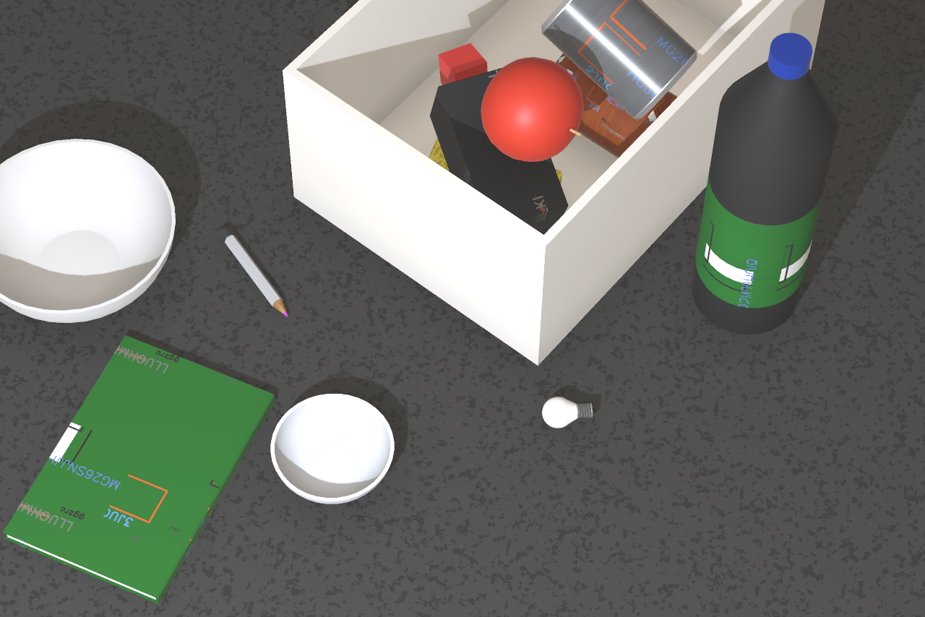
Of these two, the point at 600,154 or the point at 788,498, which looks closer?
the point at 788,498

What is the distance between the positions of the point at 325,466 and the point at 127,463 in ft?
0.502

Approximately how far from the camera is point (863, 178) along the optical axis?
79.92 inches

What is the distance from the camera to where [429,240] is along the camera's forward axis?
1904 millimetres

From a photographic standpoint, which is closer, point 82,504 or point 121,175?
point 82,504

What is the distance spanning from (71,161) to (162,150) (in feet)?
0.298

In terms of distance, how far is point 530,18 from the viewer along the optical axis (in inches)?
83.38

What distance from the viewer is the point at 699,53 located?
209.8 cm

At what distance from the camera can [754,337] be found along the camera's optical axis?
76.55 inches

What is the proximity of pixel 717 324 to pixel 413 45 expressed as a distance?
0.348 metres

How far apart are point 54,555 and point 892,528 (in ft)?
2.104

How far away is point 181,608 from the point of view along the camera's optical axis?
5.941 feet

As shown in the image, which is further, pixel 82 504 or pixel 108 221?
pixel 108 221

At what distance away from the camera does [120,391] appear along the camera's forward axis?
190.0 cm

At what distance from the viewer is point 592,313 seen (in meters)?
1.955

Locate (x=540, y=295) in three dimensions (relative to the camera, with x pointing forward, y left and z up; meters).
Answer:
(1.843, -0.060, 0.010)

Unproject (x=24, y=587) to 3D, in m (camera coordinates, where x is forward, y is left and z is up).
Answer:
(1.819, 0.330, -0.211)

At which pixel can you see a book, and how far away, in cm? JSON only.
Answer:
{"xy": [140, 469], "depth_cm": 186.2}

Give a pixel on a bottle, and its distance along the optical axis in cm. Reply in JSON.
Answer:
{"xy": [764, 191], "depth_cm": 178.0}
